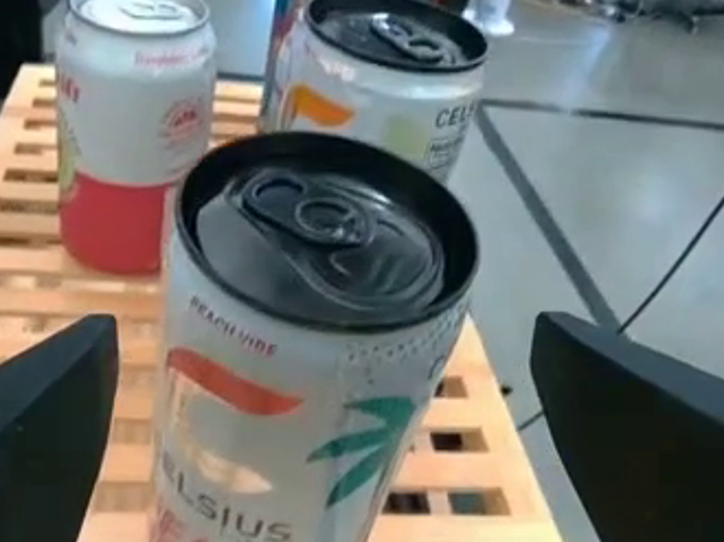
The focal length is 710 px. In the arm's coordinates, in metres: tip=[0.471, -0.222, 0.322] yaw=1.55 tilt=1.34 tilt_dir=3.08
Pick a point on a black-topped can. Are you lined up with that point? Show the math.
Black-topped can: pixel (387, 55)
Where the gripper would land if it went straight down: (325, 363)
Offset right in the image ≈ 0.022 m
Offset up in the image ≈ 0.106 m
Image right, in the arm's axes = (cos(yaw), sin(yaw)) = (cos(1.55), sin(1.55)) = (0.021, 1.000)
Image up, in the arm's axes = (-sin(yaw), cos(yaw)) = (-1.000, 0.021)
Move = offset right · image right + offset up · image up = 0.022 · (0.021, 1.000) + 0.106 · (-1.000, 0.021) = (-0.106, 0.024) m
Target = tip + move = (0.471, -0.222) + (-0.106, 0.024) = (0.365, -0.198) m
Length of the move = √((-0.106)² + 0.024²) = 0.109 m
Lined up (within 0.02 m)? 0.109 ≥ 0.02, so no
